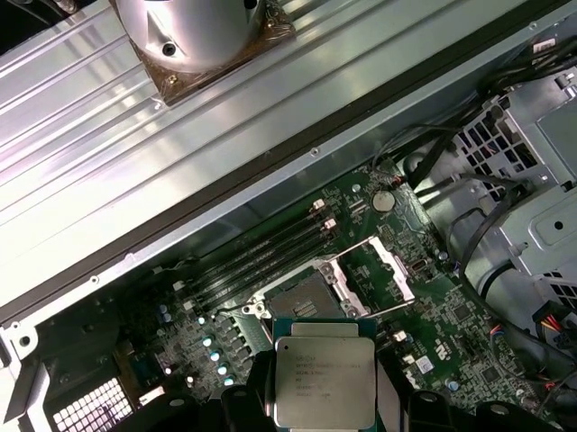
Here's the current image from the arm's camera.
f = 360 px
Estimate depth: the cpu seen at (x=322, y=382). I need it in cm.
approximately 14.8 cm
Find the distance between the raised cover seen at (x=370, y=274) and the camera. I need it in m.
approximately 0.329 m
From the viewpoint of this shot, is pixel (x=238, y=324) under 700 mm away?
yes
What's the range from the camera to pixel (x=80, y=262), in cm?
approximately 19.2 cm
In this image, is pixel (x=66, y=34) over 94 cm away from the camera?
no
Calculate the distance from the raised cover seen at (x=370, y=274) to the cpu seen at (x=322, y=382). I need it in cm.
approximately 19.3 cm
